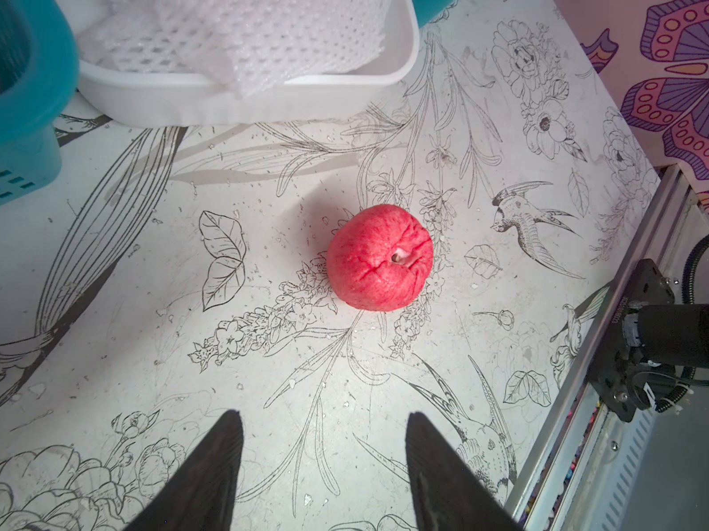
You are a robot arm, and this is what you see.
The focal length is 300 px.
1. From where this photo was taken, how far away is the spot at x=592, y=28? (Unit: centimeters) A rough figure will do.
approximately 49 cm
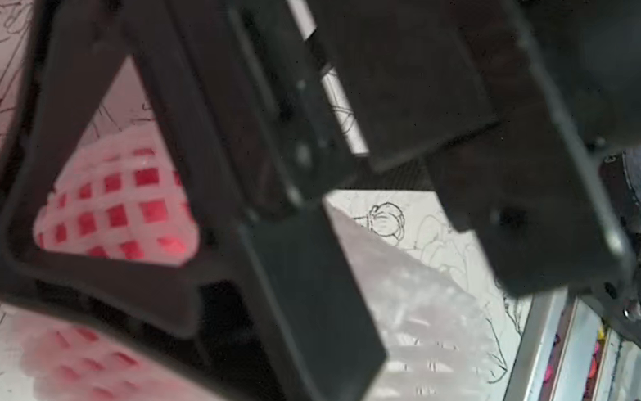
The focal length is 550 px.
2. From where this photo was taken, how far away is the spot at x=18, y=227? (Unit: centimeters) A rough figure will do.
approximately 9 cm
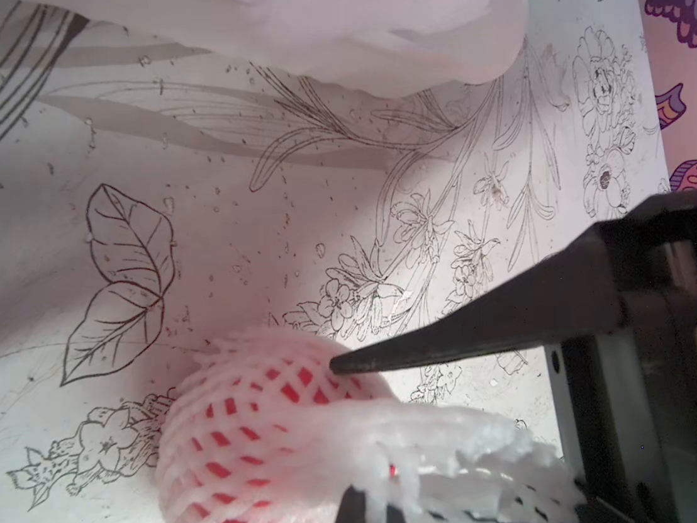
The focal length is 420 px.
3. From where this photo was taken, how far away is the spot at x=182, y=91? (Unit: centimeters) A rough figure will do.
approximately 17 cm
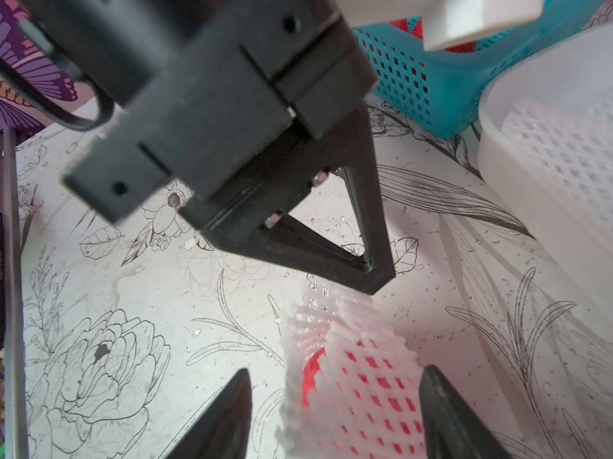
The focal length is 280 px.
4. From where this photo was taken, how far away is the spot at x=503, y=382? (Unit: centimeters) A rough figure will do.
approximately 17 cm
